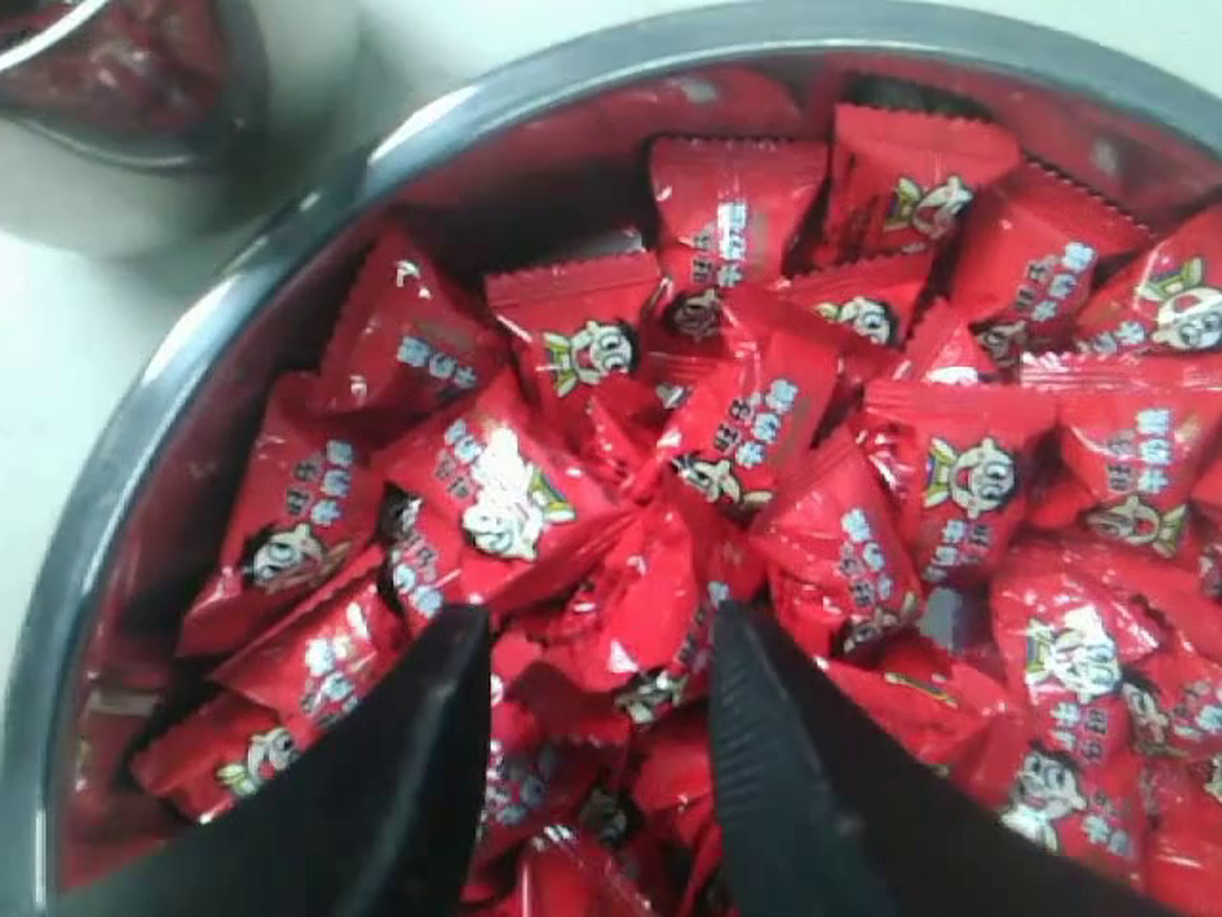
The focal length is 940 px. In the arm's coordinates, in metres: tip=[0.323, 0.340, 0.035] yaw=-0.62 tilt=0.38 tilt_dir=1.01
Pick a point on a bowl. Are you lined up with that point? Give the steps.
Bowl: at (524, 163)
Spot straight below the gripper: (604, 649)
Offset right in the image ≈ -0.015 m
Offset up in the image ≈ 0.072 m
Image right, in the arm's axes = (cos(yaw), sin(yaw)) = (cos(-0.62), sin(-0.62)) = (0.814, -0.581)
Image up, in the arm's axes = (-sin(yaw), cos(yaw)) = (0.581, 0.814)
Move = offset right × image right + offset up × image up = -0.015 × (0.814, -0.581) + 0.072 × (0.581, 0.814) = (0.030, 0.067) m
Target = tip + move = (0.323, 0.340) + (0.030, 0.067) = (0.353, 0.407) m
Length of the move = √(0.030² + 0.067²) = 0.073 m
Lined up (within 0.02 m)? 0.073 ≥ 0.02, so no
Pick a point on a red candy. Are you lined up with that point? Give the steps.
Red candy: at (302, 516)
Spot straight below the gripper: (604, 649)
Offset right in the image ≈ -0.047 m
Offset up in the image ≈ 0.017 m
Image right, in the arm's axes = (cos(yaw), sin(yaw)) = (cos(-0.62), sin(-0.62)) = (0.814, -0.581)
Image up, in the arm's axes = (-sin(yaw), cos(yaw)) = (0.581, 0.814)
Move = offset right × image right + offset up × image up = -0.047 × (0.814, -0.581) + 0.017 × (0.581, 0.814) = (-0.028, 0.041) m
Target = tip + move = (0.323, 0.340) + (-0.028, 0.041) = (0.295, 0.381) m
Length of the move = √((-0.028)² + 0.041²) = 0.050 m
Lined up (within 0.02 m)? 0.050 ≥ 0.02, so no
